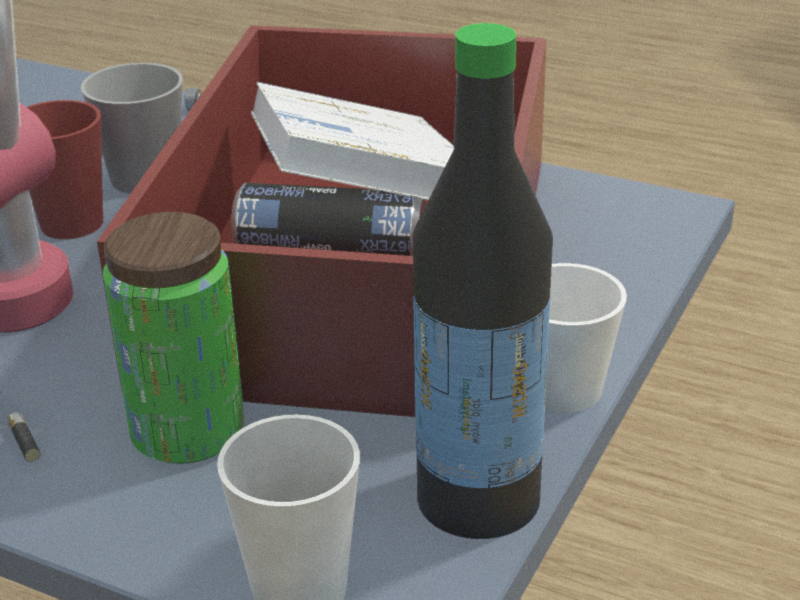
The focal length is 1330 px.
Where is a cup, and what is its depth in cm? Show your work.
Location: (74, 172)
Edges: (63, 100), (69, 238)
Span in the image = sqrt((69 - 63)^2 + (238 - 100)^2) = 138 px
True span ≈ 11.5 cm
Distance = focal length * true span / span in the image = 1330 * 11.5 / 138 = 110.8 cm
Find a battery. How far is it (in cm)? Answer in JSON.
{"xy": [23, 437], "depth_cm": 86.1}
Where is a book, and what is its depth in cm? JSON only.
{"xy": [350, 142], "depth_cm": 91.4}
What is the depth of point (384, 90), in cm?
117.0
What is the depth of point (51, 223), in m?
1.088
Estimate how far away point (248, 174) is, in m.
1.163
